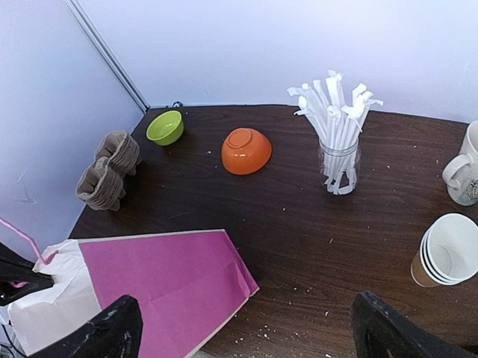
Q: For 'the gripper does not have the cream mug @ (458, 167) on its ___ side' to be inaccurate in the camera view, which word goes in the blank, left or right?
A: right
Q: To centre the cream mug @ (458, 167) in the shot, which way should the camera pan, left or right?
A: right
